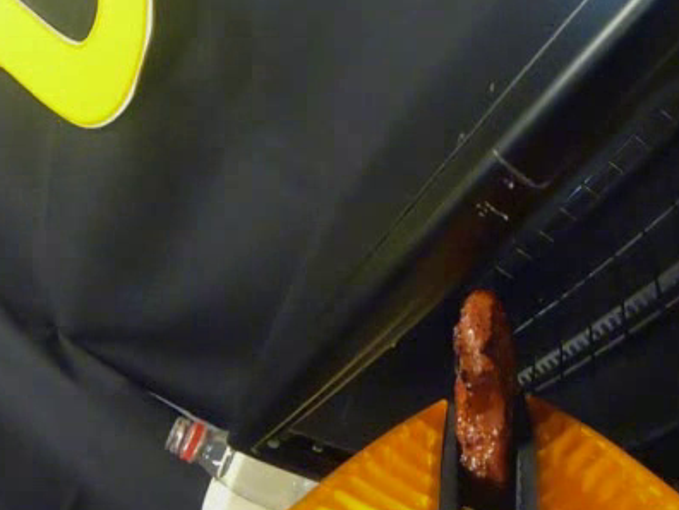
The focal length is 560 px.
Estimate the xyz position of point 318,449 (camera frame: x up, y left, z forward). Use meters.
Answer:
(-0.102, 0.014, 0.244)

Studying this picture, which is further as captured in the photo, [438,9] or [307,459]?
[438,9]

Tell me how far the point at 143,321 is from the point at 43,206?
9.20 inches

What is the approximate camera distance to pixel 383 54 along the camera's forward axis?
1.462 ft

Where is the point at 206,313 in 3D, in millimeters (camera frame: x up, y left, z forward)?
(-92, 181, 731)

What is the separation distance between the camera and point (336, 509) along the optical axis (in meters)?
0.094

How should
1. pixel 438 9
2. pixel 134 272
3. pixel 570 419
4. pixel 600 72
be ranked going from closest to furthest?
pixel 600 72 < pixel 570 419 < pixel 438 9 < pixel 134 272

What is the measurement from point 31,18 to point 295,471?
0.616 meters

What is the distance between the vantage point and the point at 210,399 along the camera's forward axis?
840mm

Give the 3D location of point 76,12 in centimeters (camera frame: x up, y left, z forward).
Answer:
(27.8, 31.2, 51.1)

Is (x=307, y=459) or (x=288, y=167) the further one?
(x=288, y=167)

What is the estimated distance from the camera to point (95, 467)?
0.908 metres

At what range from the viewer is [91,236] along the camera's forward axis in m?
0.713

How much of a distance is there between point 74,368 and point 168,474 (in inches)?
9.81

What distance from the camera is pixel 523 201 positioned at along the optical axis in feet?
0.343

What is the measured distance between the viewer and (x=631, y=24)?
2.87 inches

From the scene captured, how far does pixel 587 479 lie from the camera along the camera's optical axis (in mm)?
92

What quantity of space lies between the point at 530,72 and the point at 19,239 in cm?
88.0

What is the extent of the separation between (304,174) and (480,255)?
17.98 inches

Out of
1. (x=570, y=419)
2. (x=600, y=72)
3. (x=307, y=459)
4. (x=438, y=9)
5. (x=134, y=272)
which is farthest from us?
(x=134, y=272)

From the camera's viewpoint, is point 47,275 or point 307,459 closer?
point 307,459

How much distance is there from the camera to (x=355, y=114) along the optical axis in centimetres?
49.7

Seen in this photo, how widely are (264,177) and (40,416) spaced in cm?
74.0
